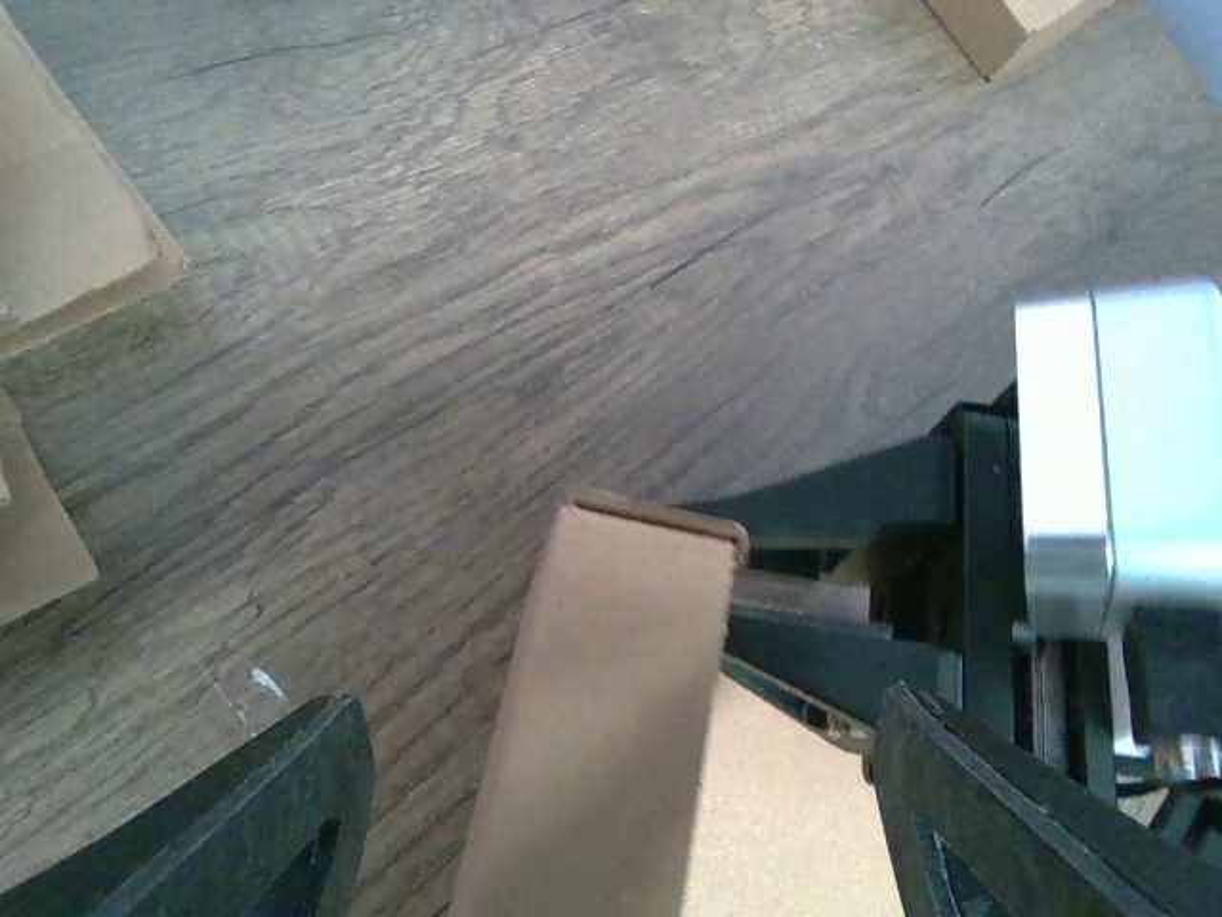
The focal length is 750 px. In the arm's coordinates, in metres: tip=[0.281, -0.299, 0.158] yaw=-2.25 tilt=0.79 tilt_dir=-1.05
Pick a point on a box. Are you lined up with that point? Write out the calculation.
Box: pixel (646, 788)
Spot straight below the gripper: (563, 727)
Gap right in the image ≈ 0.014 m
Gap up in the image ≈ -0.009 m
Image right, in the arm's axes = (cos(yaw), sin(yaw)) = (cos(-2.25), sin(-2.25)) = (-0.628, -0.778)
Image up, in the arm's axes = (-sin(yaw), cos(yaw)) = (0.778, -0.628)
Move = gap right · image right + gap up · image up = 0.014 · (-0.628, -0.778) + (-0.009) · (0.778, -0.628) = (-0.016, -0.005) m
New position = tip + move = (0.281, -0.299) + (-0.016, -0.005) = (0.265, -0.304) m
Distance to move = √((-0.016)² + (-0.005)²) = 0.017 m
Lined up (within 0.02 m)? 0.017 < 0.02, so yes
